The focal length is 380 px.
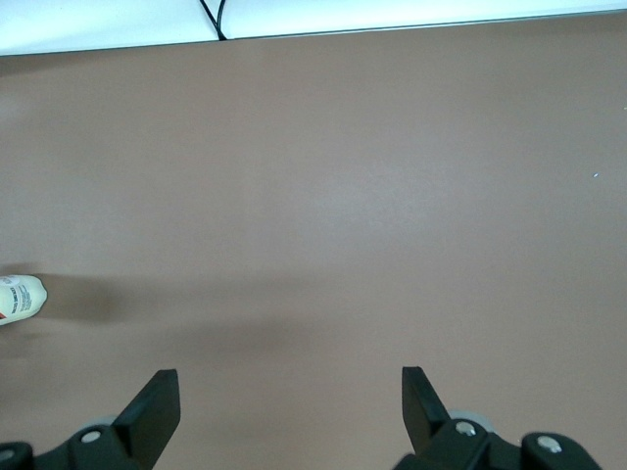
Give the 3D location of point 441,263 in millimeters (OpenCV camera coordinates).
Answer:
(206, 45, 622)

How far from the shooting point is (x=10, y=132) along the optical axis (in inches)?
24.89

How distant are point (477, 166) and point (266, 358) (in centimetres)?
47.0

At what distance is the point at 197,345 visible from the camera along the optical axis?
0.631 metres

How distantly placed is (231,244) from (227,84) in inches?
10.41

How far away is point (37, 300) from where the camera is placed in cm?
59.1

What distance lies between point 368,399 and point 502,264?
31.2 centimetres

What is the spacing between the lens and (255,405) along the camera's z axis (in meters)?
0.631

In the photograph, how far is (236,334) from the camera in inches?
24.81

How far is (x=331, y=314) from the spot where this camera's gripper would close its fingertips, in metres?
0.470

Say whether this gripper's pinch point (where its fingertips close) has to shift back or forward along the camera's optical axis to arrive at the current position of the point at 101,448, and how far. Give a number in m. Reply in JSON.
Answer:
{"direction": "back", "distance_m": 0.066}

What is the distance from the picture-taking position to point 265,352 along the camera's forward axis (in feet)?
2.066

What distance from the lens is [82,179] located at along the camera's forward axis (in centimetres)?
63.1

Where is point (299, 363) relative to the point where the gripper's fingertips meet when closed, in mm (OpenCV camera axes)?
(-17, 152, 465)

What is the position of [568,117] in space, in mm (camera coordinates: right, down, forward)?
(414, -196, 614)

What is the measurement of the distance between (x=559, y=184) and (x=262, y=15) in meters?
0.548

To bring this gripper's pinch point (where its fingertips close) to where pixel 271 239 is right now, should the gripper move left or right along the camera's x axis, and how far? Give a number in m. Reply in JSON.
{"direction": "left", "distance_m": 0.062}

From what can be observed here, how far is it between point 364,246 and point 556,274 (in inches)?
12.59

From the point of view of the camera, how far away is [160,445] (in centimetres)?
13.1

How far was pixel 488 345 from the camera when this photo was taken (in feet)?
2.042

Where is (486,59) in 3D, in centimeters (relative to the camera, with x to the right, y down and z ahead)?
(28.0, -29.1, 61.6)

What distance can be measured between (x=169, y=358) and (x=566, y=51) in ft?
2.719
